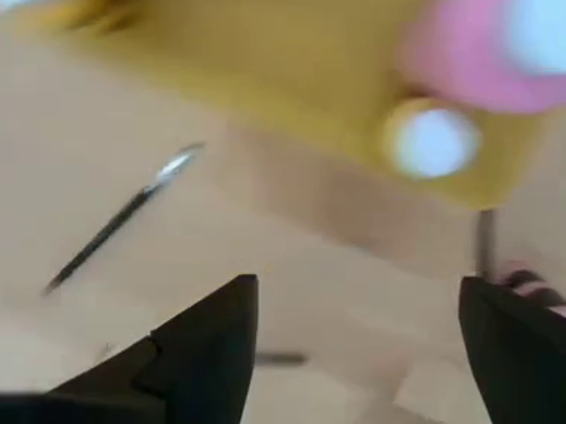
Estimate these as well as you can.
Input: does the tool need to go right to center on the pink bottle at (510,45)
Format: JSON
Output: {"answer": true}
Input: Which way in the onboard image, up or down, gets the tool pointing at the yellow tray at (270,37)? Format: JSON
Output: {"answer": "up"}
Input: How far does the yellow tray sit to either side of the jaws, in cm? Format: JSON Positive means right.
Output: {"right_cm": -3.9}
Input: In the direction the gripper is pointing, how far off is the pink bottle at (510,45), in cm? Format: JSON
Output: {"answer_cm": 5.1}
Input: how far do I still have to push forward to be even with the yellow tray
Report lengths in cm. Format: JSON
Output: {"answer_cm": 19.5}
